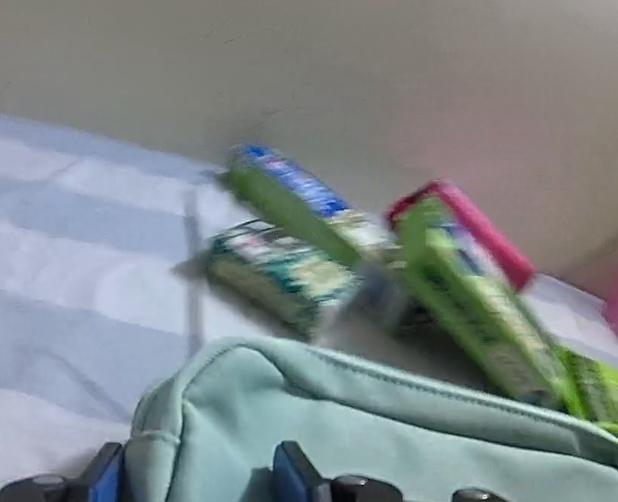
How big is the depth gap between pixel x=246, y=257 and pixel x=212, y=489? Give it in cm.
17.0
In terms of depth, which comes first from the camera: pixel x=120, y=6 or pixel x=552, y=277?
pixel x=120, y=6
please estimate depth for pixel x=474, y=262
Give it in cm.
30.2
